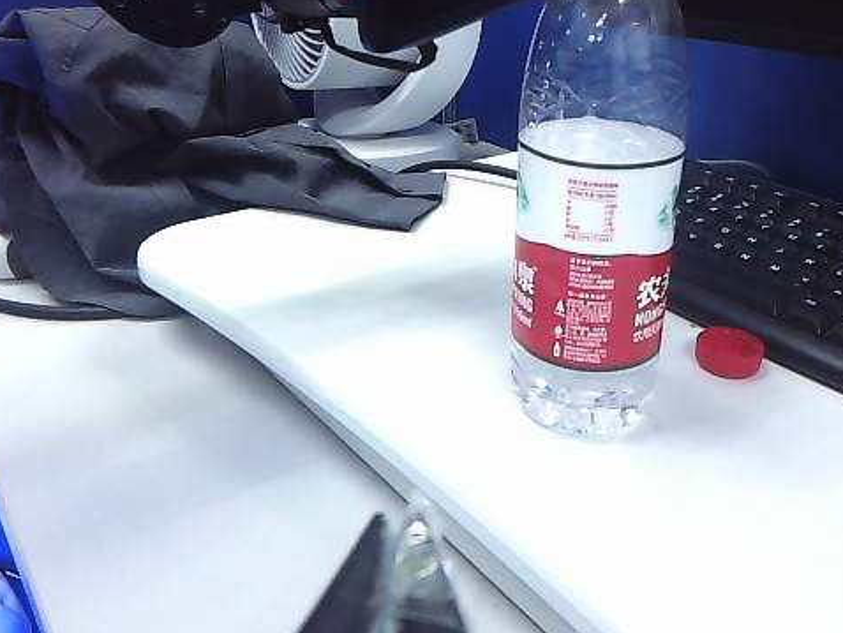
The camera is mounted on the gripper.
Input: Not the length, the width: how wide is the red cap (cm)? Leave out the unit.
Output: 3.3
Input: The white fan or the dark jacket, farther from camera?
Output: white fan
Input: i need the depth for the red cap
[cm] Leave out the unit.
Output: 39.9
